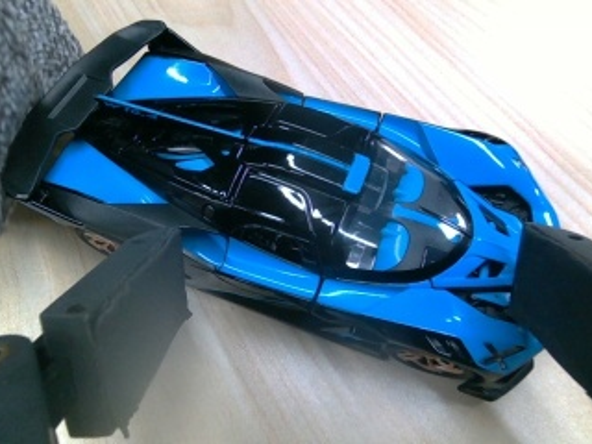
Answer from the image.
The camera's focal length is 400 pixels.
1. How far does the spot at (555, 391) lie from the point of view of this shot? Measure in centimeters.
10.3 cm, roughly.
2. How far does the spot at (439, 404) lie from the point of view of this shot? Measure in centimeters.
10.2 cm, roughly.
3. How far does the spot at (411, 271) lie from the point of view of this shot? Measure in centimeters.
9.4 cm, roughly.
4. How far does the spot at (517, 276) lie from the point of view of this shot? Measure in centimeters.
8.4 cm, roughly.
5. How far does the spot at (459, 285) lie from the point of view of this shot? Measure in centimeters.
9.4 cm, roughly.
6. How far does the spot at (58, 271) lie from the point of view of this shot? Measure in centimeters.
12.3 cm, roughly.
